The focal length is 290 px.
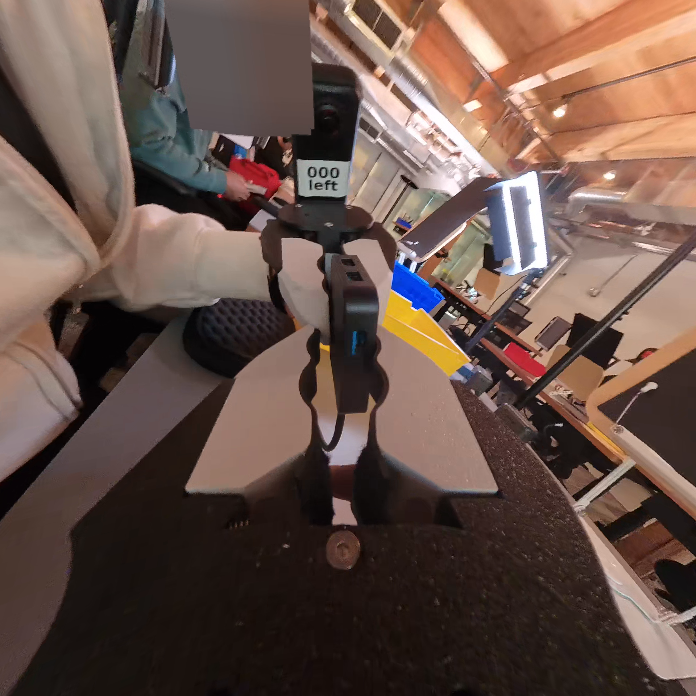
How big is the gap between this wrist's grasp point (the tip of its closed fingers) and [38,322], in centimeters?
20.5

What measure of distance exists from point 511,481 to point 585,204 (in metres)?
5.369

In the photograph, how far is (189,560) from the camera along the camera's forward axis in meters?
0.048

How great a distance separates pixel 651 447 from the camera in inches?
15.36

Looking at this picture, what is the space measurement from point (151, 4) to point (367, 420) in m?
0.850

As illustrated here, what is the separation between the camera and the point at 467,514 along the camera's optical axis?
60mm

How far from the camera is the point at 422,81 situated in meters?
3.764

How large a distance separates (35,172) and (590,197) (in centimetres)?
517.4

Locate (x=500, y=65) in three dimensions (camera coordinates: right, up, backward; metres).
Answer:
(2.005, 3.702, -3.831)

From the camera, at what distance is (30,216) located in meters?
0.108

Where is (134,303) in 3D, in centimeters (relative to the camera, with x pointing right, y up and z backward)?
(-19.4, 4.1, -26.6)

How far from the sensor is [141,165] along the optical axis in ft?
2.606

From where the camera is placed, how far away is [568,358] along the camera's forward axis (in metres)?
1.481

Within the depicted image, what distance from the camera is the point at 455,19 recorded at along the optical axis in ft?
11.858

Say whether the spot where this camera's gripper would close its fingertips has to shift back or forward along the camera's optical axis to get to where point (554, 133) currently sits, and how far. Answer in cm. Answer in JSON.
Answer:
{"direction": "forward", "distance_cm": 416.2}

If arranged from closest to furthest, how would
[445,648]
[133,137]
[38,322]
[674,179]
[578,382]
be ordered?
[445,648], [38,322], [133,137], [578,382], [674,179]

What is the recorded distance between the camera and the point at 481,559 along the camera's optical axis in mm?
49

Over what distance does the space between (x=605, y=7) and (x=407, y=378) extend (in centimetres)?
442.8

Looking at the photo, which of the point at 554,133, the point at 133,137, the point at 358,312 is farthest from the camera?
the point at 554,133

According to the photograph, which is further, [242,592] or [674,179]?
[674,179]

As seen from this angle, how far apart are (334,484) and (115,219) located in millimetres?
245

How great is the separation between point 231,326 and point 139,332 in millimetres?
123

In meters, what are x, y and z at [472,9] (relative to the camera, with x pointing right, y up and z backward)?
(1.430, 3.889, -3.352)

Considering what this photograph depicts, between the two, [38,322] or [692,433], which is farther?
[692,433]

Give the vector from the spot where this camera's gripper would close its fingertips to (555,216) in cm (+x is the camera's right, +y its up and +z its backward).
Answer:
(336.1, 211.5, -457.4)

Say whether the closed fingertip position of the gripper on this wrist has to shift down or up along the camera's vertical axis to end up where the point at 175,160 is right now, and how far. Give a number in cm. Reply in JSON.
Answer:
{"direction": "up", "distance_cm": 54.5}

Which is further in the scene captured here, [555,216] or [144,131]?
[555,216]
